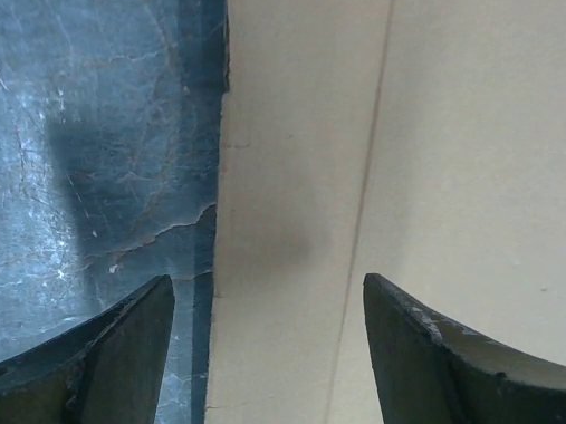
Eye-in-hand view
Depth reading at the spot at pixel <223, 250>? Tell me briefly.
Around 159 millimeters.
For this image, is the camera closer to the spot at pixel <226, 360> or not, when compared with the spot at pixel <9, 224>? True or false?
False.
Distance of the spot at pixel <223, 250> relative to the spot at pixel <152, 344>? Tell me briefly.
Around 48 millimeters, point to point.
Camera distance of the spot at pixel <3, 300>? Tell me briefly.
About 140 millimeters.
